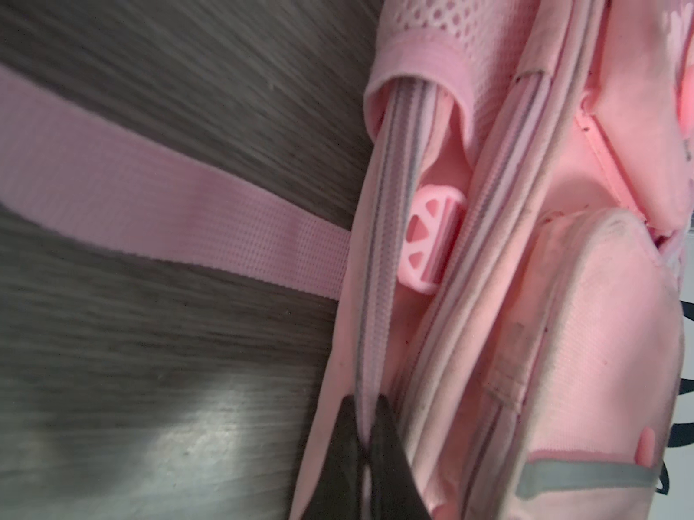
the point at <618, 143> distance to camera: 111 mm
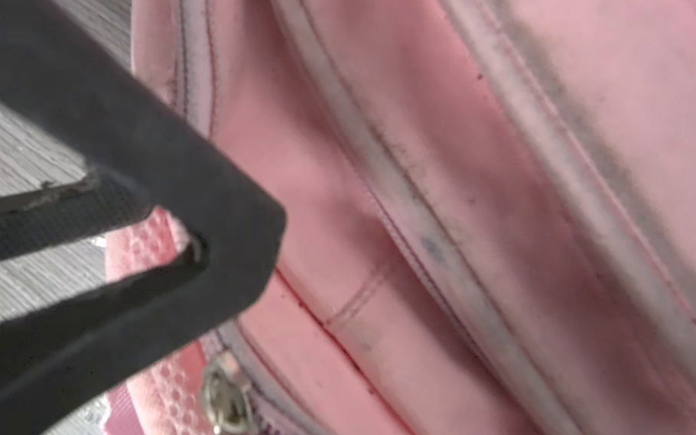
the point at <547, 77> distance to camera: 108 mm
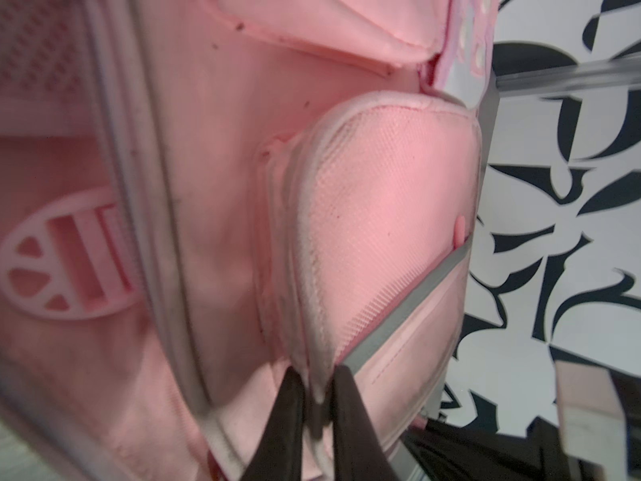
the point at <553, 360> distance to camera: 554 mm
